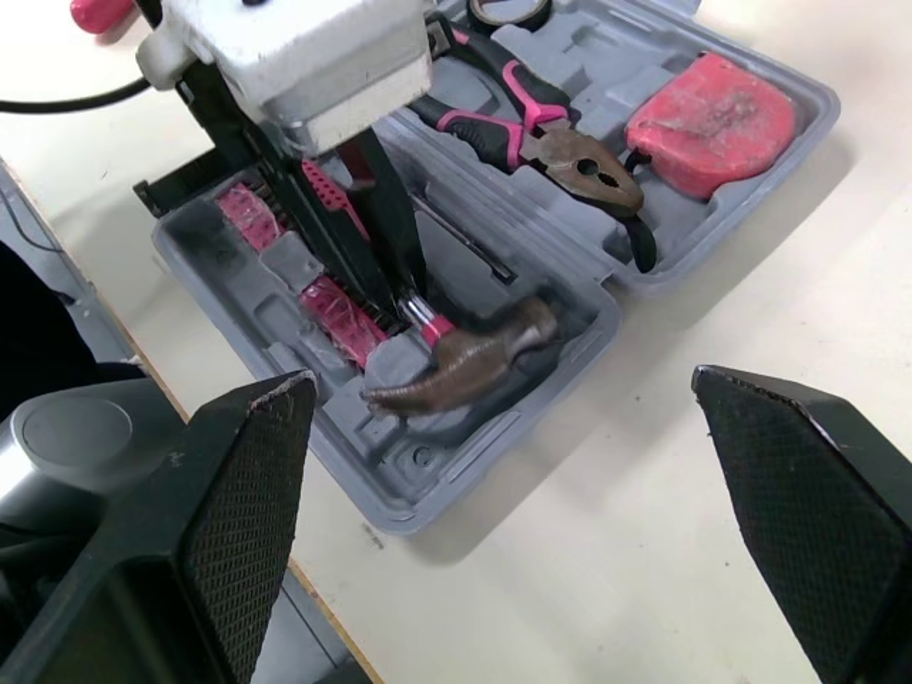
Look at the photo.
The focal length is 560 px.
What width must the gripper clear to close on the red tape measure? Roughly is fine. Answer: The red tape measure measures 58 millimeters across.
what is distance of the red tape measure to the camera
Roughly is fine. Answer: From the lens, the red tape measure is about 222 millimeters away.
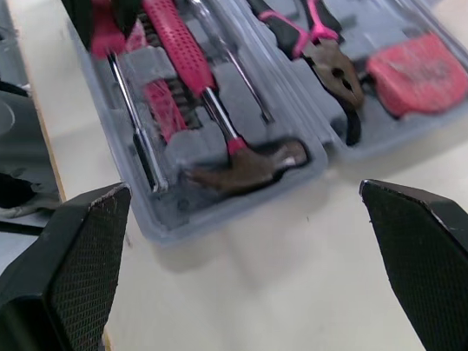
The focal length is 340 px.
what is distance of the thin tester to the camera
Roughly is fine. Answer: From the lens, the thin tester is about 250 millimeters away.
